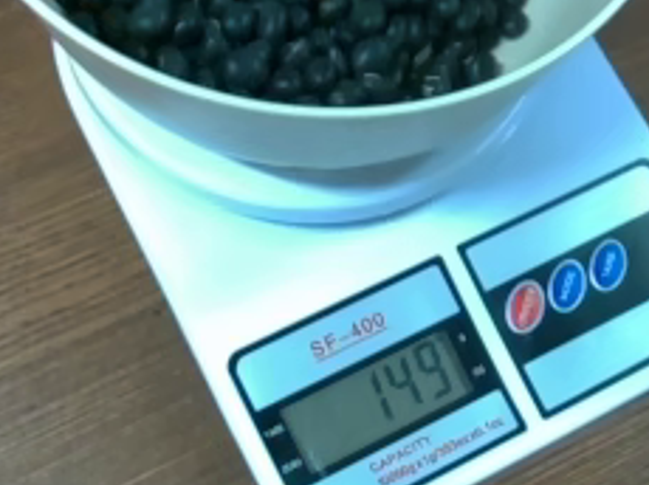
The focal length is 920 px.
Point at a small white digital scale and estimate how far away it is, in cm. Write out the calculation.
Location: (421, 339)
Edge pixels: (175, 314), (621, 91)
Apparent span = √((621 - 175)² + (314 - 91)²) = 499 px
Physical span ≈ 14.9 cm
Distance = focal length · physical span / apparent span = 920 · 14.9 / 499 = 27.5 cm
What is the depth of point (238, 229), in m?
0.254
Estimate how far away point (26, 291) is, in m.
0.268
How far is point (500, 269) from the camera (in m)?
0.263
